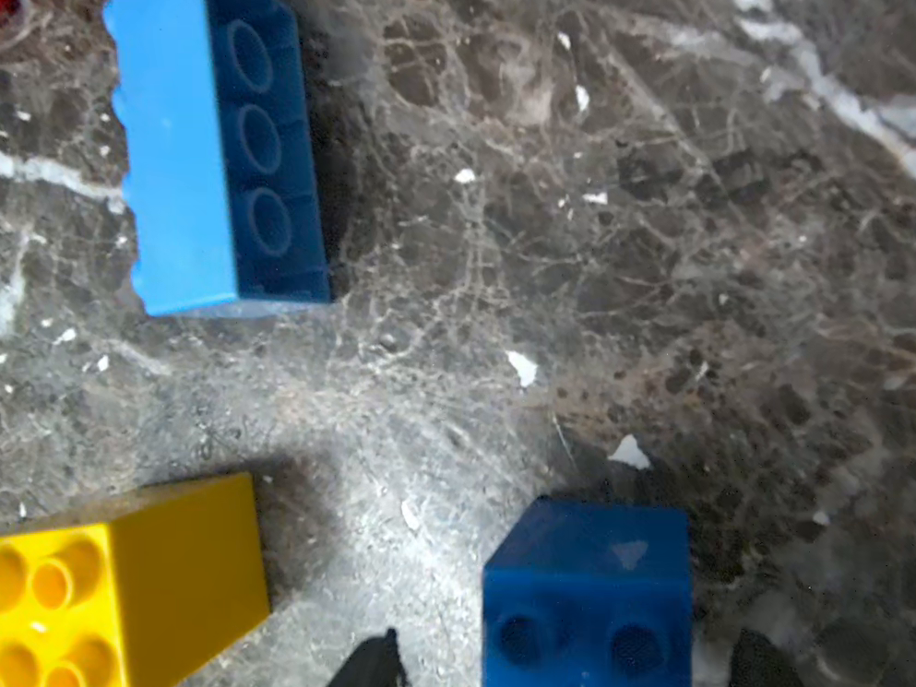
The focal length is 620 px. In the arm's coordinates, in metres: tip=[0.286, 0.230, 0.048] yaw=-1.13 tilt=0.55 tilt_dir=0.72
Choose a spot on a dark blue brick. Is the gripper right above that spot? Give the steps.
Dark blue brick: pixel (587, 655)
Spot straight below the gripper: (555, 666)
Gap right in the picture: about 0.006 m
Gap up in the picture: about 0.005 m
Picture right, in the arm's axes = (cos(yaw), sin(yaw)) = (cos(-1.13), sin(-1.13)) = (0.427, -0.904)
Picture up, in the arm's axes = (-sin(yaw), cos(yaw)) = (0.904, 0.427)
Move = gap right * picture right + gap up * picture up = 0.006 * (0.427, -0.904) + 0.005 * (0.904, 0.427) = (0.007, -0.003) m
Goal = tip + move = (0.286, 0.230) + (0.007, -0.003) = (0.293, 0.227) m
Length of the move = sqrt(0.007^2 + (-0.003)^2) = 0.008 m
Lined up (within 0.02 m)? 0.008 < 0.02, so yes
